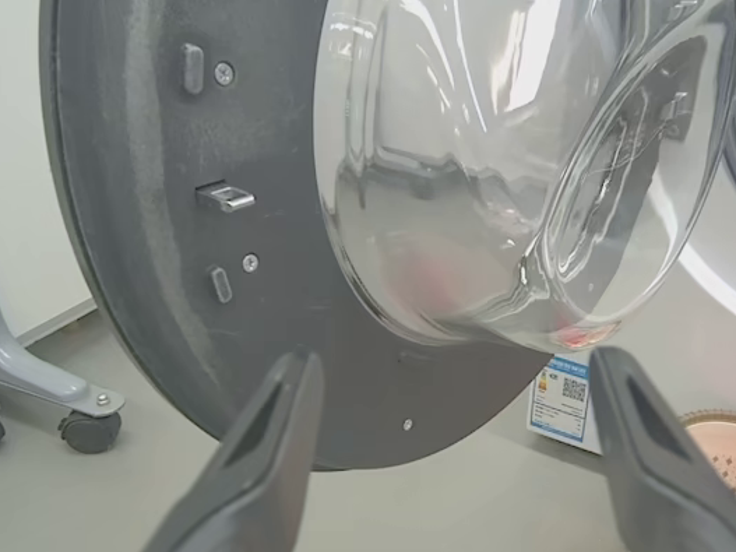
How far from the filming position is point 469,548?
1.998 feet

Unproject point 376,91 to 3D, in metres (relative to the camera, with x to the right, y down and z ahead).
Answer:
(0.004, -0.069, 0.259)

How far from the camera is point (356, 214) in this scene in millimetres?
275

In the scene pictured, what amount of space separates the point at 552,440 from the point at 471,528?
0.161m

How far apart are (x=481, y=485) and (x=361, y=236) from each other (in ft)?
1.538

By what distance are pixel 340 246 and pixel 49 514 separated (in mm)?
470

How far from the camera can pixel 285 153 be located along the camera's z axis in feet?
0.824

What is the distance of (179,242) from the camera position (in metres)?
0.235

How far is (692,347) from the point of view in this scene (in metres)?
0.628

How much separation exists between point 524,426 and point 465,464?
9.3cm

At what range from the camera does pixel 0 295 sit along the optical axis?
2.722 feet

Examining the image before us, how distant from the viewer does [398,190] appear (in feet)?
0.887

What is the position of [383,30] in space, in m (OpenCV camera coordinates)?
(0.006, -0.090, 0.253)

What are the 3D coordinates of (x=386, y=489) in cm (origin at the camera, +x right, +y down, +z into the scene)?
(1.9, 20.8, 65.7)

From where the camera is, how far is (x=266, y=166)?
0.811ft

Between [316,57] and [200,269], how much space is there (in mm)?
84

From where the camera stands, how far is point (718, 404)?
2.071ft
